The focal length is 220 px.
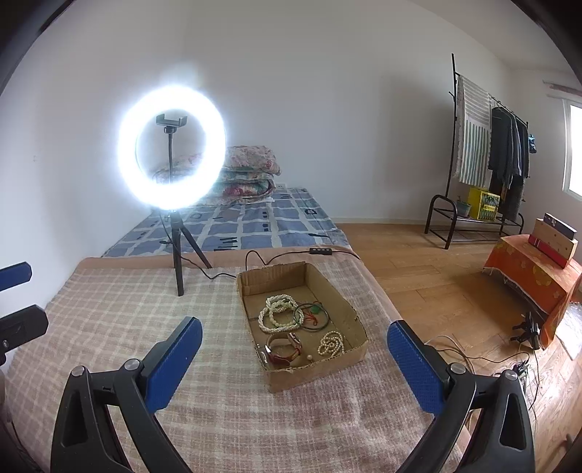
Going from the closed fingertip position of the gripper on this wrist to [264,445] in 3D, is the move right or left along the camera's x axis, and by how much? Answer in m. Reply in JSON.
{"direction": "left", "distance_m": 0.038}

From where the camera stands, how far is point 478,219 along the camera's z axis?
1488 millimetres

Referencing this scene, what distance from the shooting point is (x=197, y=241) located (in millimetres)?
783

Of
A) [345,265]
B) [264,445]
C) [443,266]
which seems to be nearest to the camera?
[264,445]

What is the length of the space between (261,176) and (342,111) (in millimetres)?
920

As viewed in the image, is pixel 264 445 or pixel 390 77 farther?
pixel 390 77

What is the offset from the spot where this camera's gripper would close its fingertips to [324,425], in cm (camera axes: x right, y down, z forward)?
(4.3, 20.0, 11.0)

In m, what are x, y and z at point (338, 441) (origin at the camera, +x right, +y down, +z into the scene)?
(0.060, 0.247, 0.213)

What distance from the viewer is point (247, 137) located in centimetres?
148.4

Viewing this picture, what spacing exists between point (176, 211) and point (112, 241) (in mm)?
615

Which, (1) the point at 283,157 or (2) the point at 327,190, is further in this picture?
(2) the point at 327,190

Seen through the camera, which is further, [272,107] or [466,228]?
[466,228]

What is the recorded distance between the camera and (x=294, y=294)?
19.62 inches

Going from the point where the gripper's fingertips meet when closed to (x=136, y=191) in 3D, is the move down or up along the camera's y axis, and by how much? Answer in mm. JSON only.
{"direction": "up", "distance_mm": 179}

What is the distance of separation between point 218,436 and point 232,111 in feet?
5.805

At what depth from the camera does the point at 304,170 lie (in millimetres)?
1656

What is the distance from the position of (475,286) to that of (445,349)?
0.660 metres

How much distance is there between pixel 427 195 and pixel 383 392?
209.5cm

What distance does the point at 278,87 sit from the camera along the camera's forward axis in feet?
4.338

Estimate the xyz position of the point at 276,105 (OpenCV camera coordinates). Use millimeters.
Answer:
(-120, -1089, 1394)

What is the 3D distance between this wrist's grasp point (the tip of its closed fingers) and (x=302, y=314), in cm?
31.5

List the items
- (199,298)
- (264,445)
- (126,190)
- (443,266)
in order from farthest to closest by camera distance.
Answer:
(443,266) > (126,190) > (199,298) > (264,445)

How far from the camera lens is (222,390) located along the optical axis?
0.283 m

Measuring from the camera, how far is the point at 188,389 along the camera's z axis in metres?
0.275

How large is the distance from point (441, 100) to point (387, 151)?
890mm

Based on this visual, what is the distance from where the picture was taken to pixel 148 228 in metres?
0.929

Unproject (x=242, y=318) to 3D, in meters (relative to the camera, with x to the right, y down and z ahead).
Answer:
(-0.100, 0.132, 0.430)
